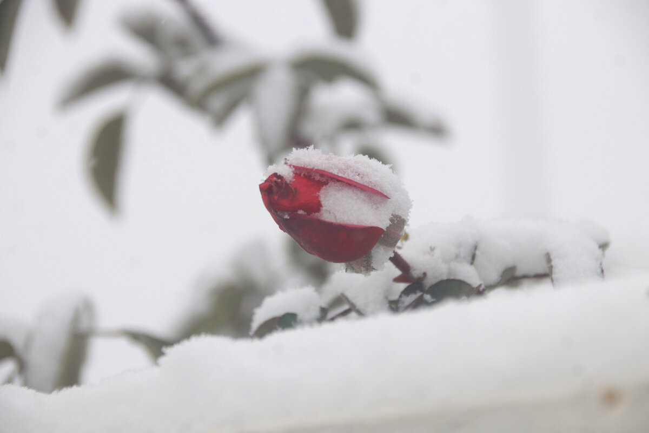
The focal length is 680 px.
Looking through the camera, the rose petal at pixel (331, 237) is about 0.172 m away.
